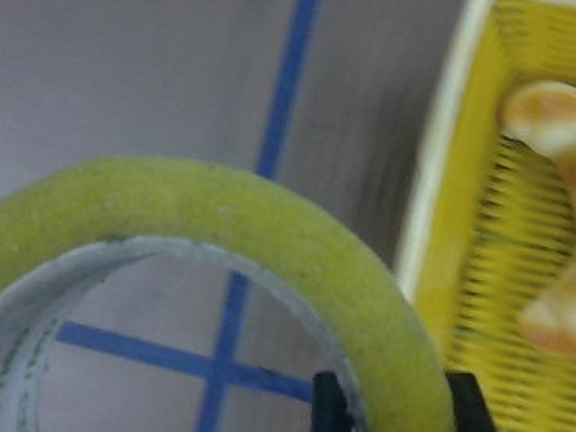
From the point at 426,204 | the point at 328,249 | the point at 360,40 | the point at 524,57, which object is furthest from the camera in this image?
the point at 360,40

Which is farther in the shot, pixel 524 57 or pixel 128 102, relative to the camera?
pixel 128 102

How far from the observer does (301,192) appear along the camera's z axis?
0.337 m

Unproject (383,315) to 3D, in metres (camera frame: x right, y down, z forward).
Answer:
(0.017, 0.018, 0.134)

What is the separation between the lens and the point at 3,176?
0.343 m

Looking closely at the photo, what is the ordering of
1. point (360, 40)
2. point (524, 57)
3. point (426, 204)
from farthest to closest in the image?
1. point (360, 40)
2. point (524, 57)
3. point (426, 204)

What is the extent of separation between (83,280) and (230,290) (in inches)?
7.54

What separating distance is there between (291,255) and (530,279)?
0.223m

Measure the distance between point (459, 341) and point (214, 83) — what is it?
161mm

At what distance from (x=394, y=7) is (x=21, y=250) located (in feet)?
0.770

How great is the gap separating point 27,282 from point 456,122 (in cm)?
17.9

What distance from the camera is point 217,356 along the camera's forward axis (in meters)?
0.346

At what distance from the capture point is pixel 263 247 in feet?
0.442

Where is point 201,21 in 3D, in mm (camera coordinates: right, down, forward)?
(-39, -88, 331)

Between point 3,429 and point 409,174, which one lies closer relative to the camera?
point 3,429

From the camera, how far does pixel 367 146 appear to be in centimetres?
33.3

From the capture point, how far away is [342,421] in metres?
0.139

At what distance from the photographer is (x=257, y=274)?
136 mm

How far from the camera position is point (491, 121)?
1.007 feet

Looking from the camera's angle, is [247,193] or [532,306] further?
[532,306]

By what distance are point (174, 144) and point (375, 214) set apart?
0.318 ft

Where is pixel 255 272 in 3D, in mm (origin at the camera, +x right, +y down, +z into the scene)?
(-6, 10, 136)

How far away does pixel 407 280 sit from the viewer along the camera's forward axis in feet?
0.882
